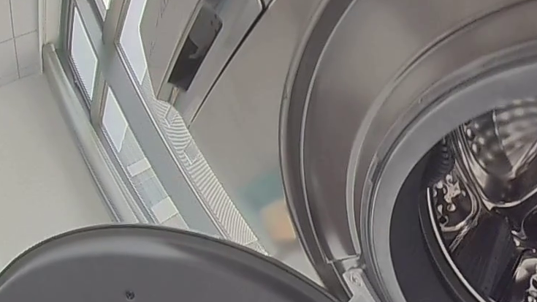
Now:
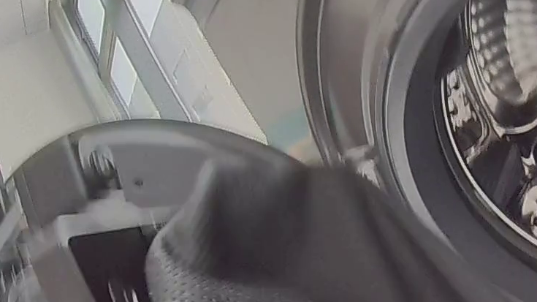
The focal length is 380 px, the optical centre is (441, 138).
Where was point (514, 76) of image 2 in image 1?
[503, 150]
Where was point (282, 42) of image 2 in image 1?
[266, 154]
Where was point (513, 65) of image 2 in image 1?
[502, 142]
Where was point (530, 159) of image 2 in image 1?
[520, 232]
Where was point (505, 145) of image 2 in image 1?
[496, 218]
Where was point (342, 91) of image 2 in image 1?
[327, 203]
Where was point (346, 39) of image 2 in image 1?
[329, 159]
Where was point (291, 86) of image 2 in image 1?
[278, 194]
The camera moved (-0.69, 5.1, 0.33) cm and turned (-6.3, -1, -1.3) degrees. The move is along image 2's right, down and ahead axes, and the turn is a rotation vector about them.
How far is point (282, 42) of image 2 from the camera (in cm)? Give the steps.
Match in image 1: (266, 154)
Lens distortion: too large to triangulate
Depth by eye ~ 26.8 cm
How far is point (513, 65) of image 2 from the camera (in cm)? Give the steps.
Match in image 1: (502, 142)
Lens distortion: small
Without the rotation = (502, 142) rotated by (6.3, 1, 1.3) degrees = (510, 102)
Disparity in y = 102 - 65 = 37 px
Pixels from centre = 102 - 138 = -36 px
Depth = (focal length * move down - pixels from centre * move ahead) / disparity = (380 * 5.1 - (-36) * 0.33) / 37 = (1938 - (-11.88)) / 37 = 1949.88 / 37 = 52.7 cm
